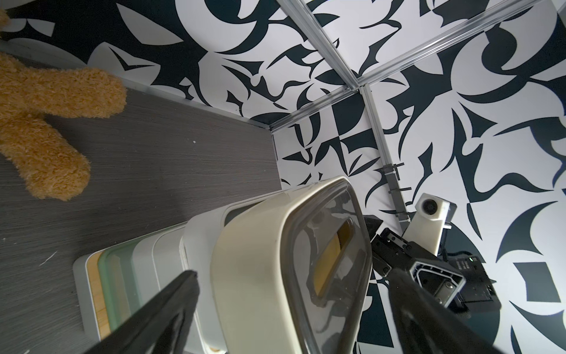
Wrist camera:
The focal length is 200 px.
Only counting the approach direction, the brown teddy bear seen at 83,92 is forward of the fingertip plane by 253mm.
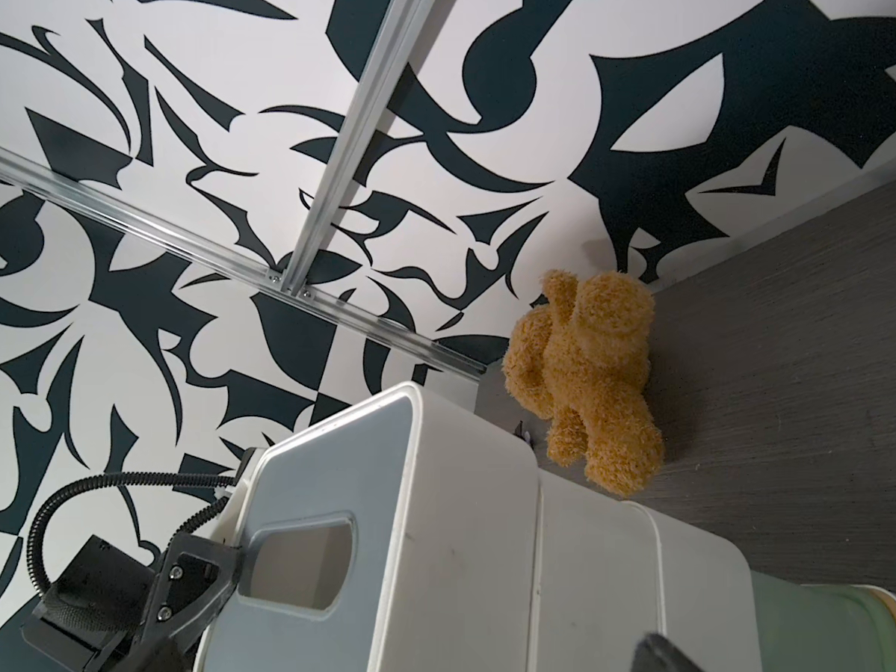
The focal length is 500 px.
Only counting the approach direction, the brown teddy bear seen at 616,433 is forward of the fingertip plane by 348mm.
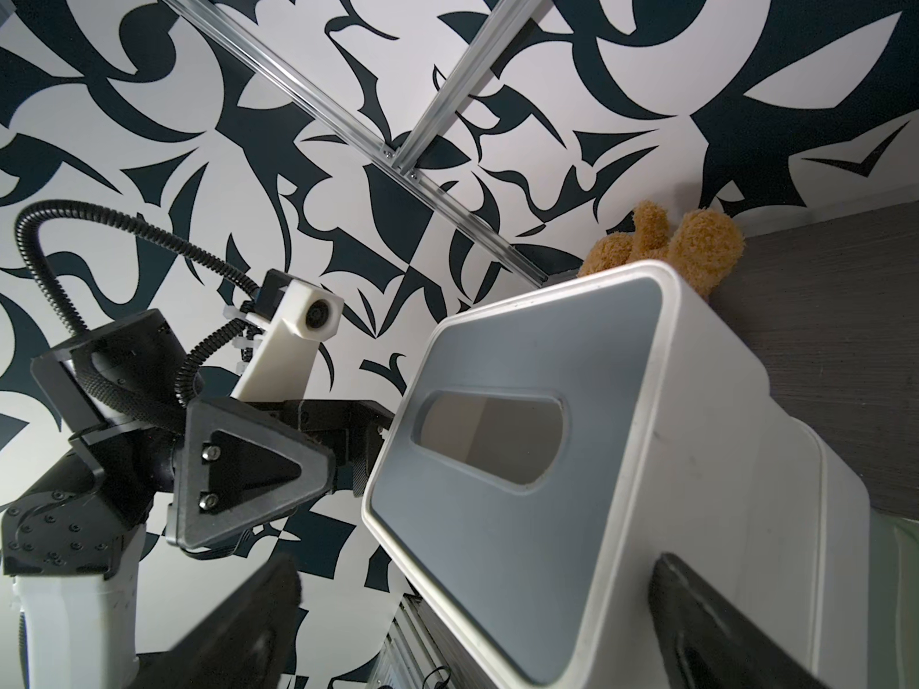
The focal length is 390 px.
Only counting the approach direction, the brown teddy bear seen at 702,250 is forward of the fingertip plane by 346mm.
